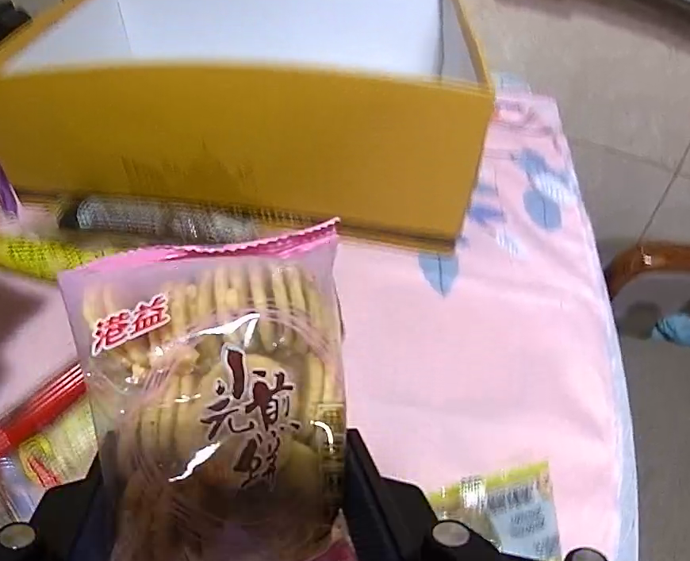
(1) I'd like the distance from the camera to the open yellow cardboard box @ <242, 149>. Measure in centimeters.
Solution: The z-distance from the camera to the open yellow cardboard box @ <242, 149> is 26.2 cm.
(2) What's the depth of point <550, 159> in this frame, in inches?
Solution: The z-distance from the camera to point <550, 159> is 15.5 in.
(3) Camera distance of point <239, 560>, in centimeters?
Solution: The depth of point <239, 560> is 9.0 cm.
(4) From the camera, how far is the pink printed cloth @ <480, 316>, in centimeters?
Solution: In camera coordinates, the pink printed cloth @ <480, 316> has a depth of 28.5 cm.
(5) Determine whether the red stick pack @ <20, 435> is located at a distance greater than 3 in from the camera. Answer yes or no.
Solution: yes
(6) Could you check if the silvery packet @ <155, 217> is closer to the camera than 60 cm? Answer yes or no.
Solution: yes
